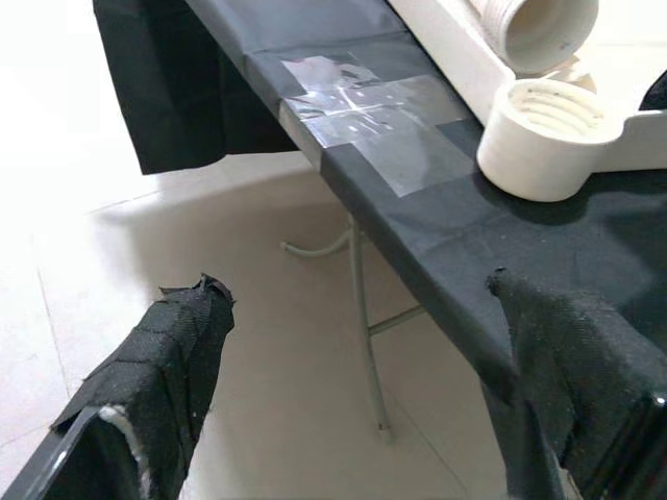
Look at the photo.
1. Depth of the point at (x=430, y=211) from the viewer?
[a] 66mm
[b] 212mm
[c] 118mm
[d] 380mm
b
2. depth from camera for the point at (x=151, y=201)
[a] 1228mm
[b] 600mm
a
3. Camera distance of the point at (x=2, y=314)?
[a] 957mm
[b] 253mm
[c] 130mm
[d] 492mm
a
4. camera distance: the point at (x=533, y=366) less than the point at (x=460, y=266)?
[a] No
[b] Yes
b
